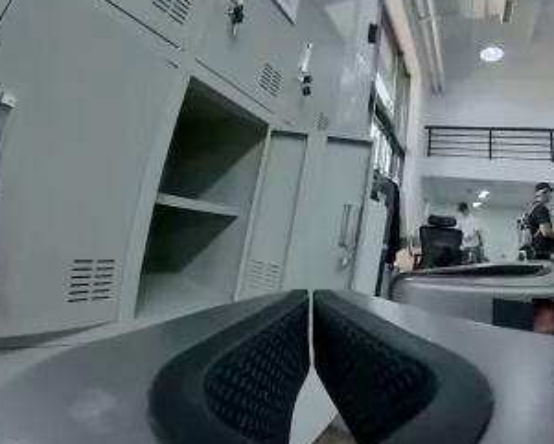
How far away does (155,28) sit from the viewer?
13.84 inches

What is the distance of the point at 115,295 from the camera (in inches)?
15.93

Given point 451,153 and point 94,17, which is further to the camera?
point 451,153

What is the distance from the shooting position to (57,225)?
0.308 metres

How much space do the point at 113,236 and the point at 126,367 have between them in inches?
14.75

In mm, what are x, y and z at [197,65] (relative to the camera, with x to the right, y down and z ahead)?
(-146, -269, 433)

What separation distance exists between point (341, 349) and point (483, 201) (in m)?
6.518

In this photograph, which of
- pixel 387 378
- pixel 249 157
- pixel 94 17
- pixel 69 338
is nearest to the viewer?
pixel 387 378

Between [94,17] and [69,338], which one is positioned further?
[69,338]

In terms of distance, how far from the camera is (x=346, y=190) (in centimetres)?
58.7

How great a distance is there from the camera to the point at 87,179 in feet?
1.083

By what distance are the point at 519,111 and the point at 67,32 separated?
7.208 m

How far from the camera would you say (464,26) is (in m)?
3.774

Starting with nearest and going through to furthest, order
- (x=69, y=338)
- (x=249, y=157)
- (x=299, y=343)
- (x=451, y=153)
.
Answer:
(x=299, y=343) < (x=69, y=338) < (x=249, y=157) < (x=451, y=153)

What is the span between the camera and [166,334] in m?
0.083

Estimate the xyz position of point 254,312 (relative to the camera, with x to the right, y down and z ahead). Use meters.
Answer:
(-0.008, 0.031, 0.097)

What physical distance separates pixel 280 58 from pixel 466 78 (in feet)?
22.503

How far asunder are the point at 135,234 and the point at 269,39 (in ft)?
1.672

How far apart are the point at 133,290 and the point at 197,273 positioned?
31.8cm

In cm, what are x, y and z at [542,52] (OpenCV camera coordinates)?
(539.6, -313.2, 348.1)

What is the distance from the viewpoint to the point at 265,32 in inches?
21.53

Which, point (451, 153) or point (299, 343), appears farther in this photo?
point (451, 153)

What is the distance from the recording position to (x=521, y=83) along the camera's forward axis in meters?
4.273
